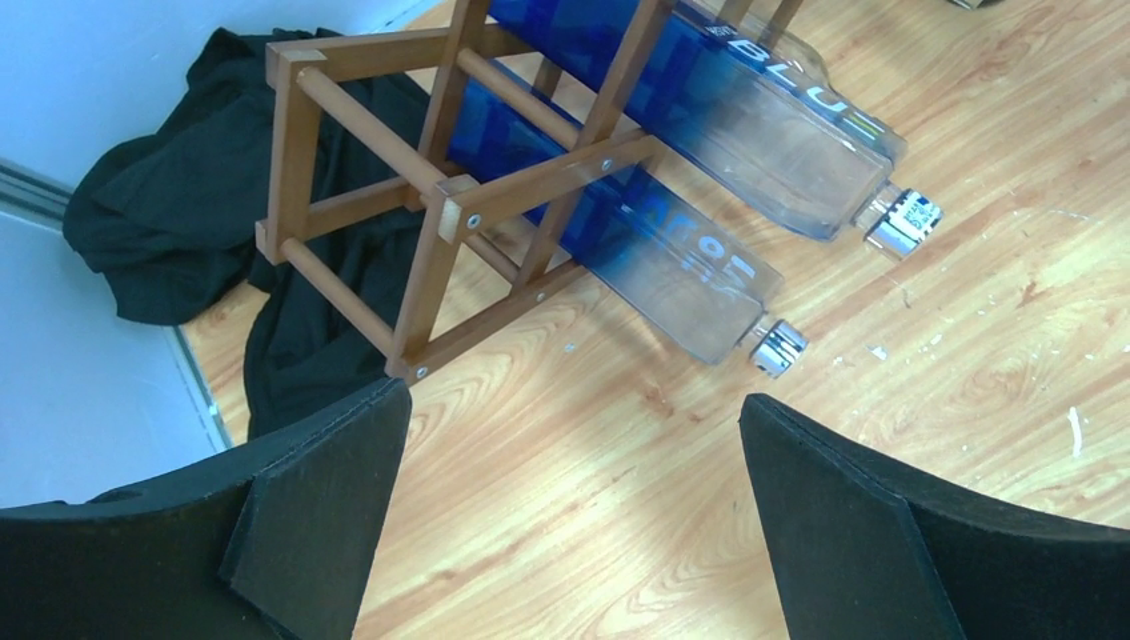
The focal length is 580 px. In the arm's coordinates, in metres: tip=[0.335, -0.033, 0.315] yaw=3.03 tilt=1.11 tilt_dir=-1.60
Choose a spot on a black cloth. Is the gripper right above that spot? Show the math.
Black cloth: at (167, 207)
Spot straight below the gripper: (642, 440)
Offset right in the picture: about -0.353 m
Offset up in the picture: about 0.165 m
Picture right, in the arm's axes = (cos(yaw), sin(yaw)) = (cos(3.03), sin(3.03)) = (-0.994, 0.111)
Picture up, in the arm's axes = (-sin(yaw), cos(yaw)) = (-0.111, -0.994)
Move = offset right * picture right + offset up * picture up = -0.353 * (-0.994, 0.111) + 0.165 * (-0.111, -0.994) = (0.333, -0.203) m
Target = tip + move = (0.335, -0.033) + (0.333, -0.203) = (0.668, -0.236) m
Length of the move = sqrt(0.333^2 + (-0.203)^2) = 0.390 m
Lined up (within 0.02 m)? 0.390 >= 0.02, so no
